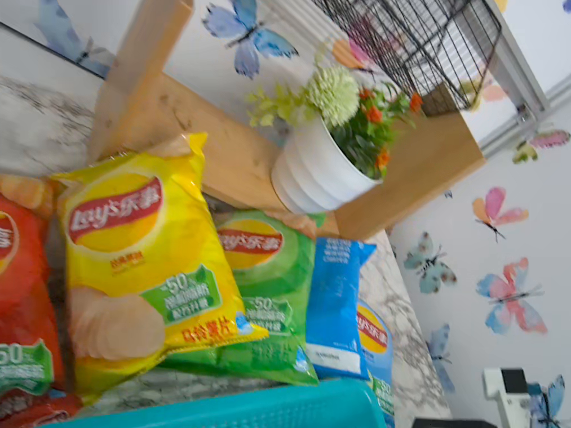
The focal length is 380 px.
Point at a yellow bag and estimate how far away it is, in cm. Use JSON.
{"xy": [156, 303], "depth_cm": 29.8}
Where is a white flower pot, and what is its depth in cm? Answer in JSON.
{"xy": [318, 181], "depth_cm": 47.2}
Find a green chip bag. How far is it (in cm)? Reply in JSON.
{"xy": [269, 251], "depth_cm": 40.3}
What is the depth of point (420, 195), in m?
0.522
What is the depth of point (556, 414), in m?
0.696
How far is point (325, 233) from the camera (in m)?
0.567
